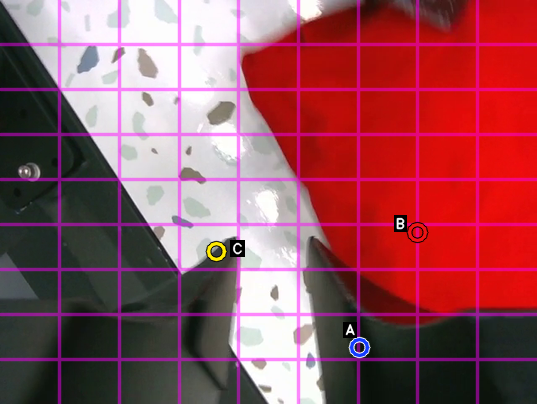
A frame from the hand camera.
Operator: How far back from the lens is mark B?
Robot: 20 cm
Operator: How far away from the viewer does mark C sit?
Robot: 13 cm
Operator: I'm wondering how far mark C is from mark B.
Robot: 13 cm
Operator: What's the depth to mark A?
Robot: 6 cm
